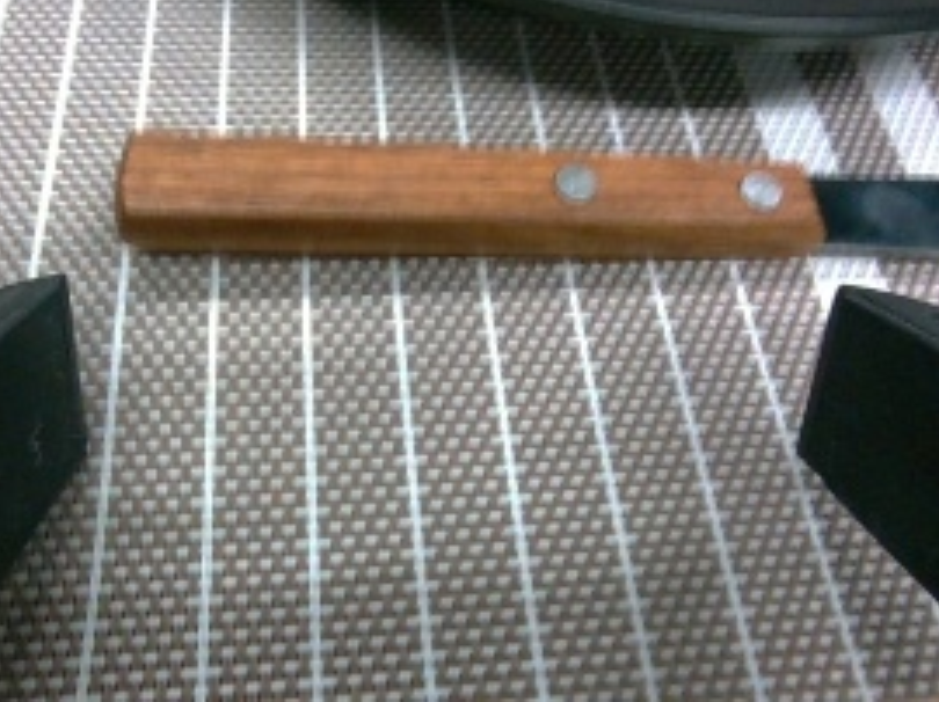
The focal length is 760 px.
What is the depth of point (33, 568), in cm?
8.9
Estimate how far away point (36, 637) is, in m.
0.09
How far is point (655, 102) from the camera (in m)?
0.13
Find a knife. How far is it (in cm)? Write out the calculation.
Position in the image: (217, 192)
Edges: (611, 257), (613, 156)
Size in the image = √((613 - 611)² + (257 - 156)²) = 101 px
True size ≈ 1.4 cm
Depth = focal length × true size / size in the image = 760 × 1.4 / 101 = 10.5 cm
